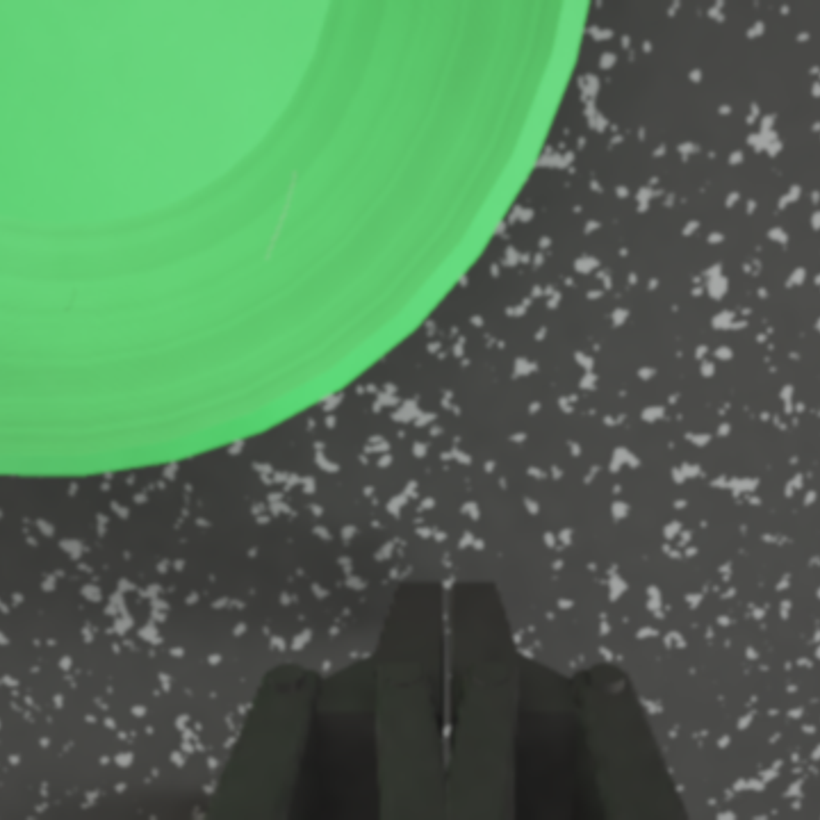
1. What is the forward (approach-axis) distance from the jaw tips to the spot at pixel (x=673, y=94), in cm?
approx. 1 cm
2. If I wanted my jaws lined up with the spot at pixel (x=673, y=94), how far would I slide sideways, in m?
0.04 m to the right
